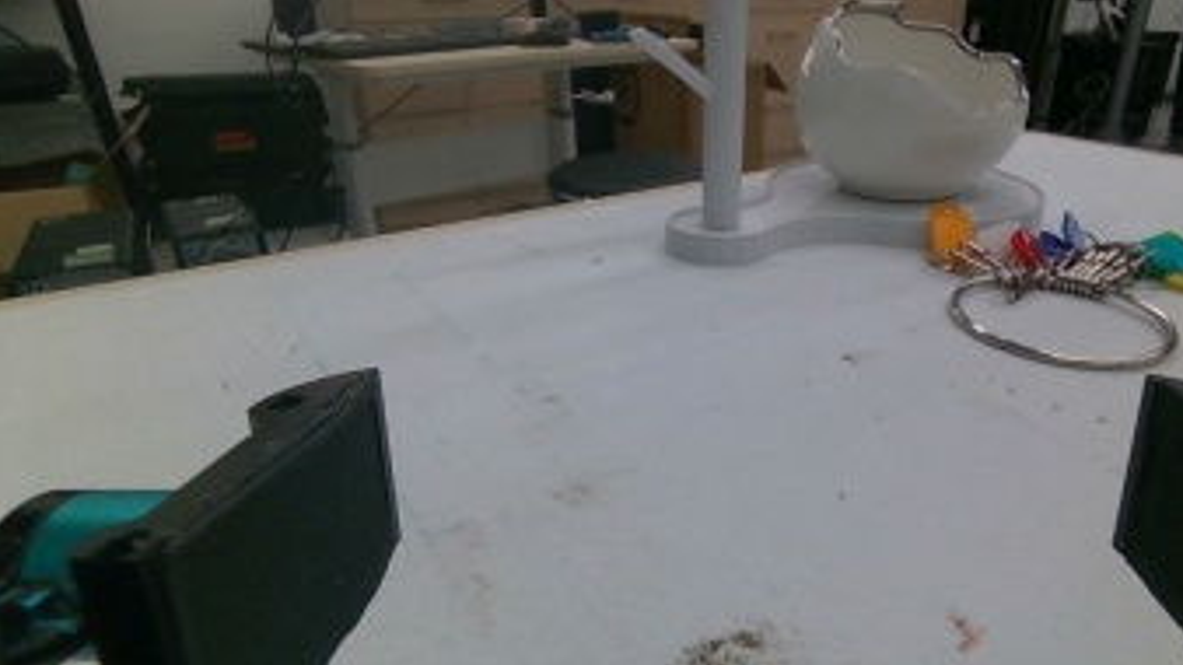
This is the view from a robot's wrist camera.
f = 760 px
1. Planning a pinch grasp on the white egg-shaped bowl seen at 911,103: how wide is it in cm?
12.4
